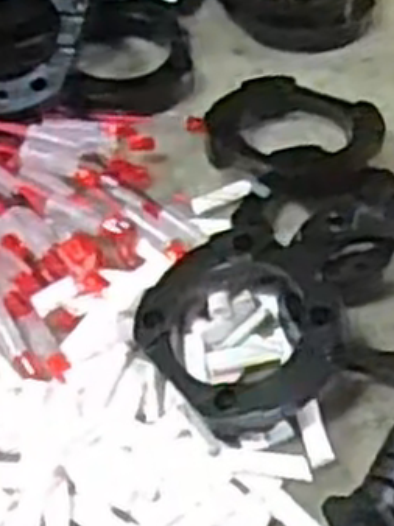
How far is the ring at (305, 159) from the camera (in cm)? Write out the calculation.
Edges: (202, 124), (385, 131)
True size ≈ 6.1 cm
Apparent size = √((385 − 202)² + (131 − 124)²) = 183 px
Focal length ≈ 1120 px
Distance from the camera = focal length × true size / apparent size = 1120 × 6.1 / 183 = 37.3 cm
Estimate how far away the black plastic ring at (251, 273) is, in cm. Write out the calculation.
Edges: (165, 378), (310, 251)
True size ≈ 5.4 cm
Apparent size = √((310 − 165)² + (378 − 251)²) = 193 px
Distance from the camera = focal length × true size / apparent size = 1120 × 5.4 / 193 = 31.3 cm
